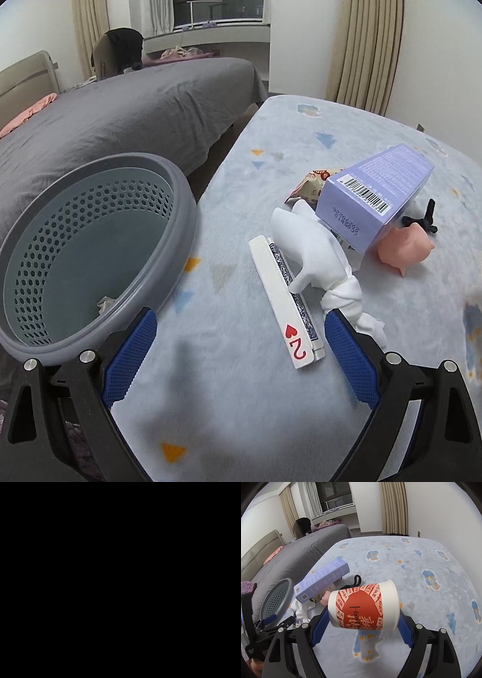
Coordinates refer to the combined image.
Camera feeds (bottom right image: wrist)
farther from camera: the blue patterned blanket @ column 414, row 566 than the point at column 364, row 603? True or false?
True.
farther from camera: the point at column 418, row 557 than the point at column 391, row 605? True or false?
True.
farther from camera: the point at column 410, row 607 than the point at column 333, row 607? True or false?
True.
farther from camera: the point at column 298, row 595 than the point at column 349, row 639? True or false?
True.
Calculate the distance from the blue patterned blanket @ column 414, row 566 to the point at column 391, row 605.
24.5 centimetres.
